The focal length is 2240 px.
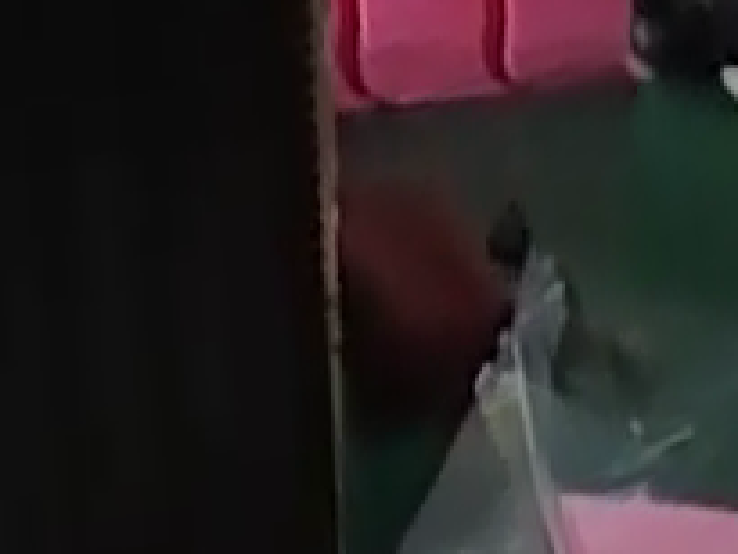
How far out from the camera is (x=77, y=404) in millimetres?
1039

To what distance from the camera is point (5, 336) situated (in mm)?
986

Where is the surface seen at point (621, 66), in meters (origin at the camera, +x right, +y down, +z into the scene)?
(0.205, -0.171, 1.829)

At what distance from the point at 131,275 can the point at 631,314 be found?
520mm

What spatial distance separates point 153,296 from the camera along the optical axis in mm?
966

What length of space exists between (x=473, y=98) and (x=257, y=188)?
933 mm

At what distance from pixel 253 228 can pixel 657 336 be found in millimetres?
547

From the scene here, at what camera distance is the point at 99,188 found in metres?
0.869

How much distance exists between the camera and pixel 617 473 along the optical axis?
108.1cm

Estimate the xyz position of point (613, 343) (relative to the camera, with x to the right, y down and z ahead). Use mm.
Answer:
(150, 41, 1387)

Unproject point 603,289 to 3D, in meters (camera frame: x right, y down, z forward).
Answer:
(0.141, 0.007, 1.362)

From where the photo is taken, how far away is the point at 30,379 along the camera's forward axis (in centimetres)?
102.2

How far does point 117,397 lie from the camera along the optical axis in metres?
1.037

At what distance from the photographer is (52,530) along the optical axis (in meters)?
1.064

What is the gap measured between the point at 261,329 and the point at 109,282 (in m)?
0.077

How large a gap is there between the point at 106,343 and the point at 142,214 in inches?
4.57

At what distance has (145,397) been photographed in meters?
1.027
